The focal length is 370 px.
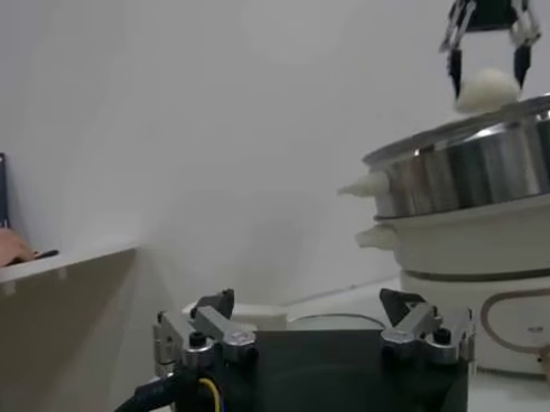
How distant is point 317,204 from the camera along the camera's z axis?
0.75 metres

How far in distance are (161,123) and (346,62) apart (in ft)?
1.29

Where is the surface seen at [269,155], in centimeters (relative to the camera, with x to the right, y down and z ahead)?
(-1.1, -10.3, 75.0)

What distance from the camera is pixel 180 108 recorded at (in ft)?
2.48

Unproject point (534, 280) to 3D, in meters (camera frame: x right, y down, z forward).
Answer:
(0.207, 0.059, 0.282)

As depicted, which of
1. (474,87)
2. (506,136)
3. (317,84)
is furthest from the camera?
(317,84)

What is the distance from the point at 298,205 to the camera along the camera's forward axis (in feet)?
2.46

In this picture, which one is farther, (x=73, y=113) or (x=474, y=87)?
(x=73, y=113)

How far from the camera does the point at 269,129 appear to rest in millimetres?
748

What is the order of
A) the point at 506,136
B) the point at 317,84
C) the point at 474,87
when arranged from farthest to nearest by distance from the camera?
the point at 317,84
the point at 474,87
the point at 506,136

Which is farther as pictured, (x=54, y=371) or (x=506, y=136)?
(x=54, y=371)

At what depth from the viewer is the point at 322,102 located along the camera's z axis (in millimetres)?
739

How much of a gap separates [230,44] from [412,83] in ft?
1.23

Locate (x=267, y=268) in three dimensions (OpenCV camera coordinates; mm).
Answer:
(-15, 128, 759)

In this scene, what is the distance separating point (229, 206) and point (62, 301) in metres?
0.40

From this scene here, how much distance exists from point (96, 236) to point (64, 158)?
175 mm

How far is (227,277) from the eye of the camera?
76.4 cm

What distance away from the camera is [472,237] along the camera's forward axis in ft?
1.00

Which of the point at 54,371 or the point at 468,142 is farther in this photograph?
the point at 54,371

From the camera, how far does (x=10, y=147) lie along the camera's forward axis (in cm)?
78.1

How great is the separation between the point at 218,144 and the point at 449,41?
0.46 meters

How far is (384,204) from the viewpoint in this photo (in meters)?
0.39

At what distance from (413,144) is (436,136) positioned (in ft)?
0.08
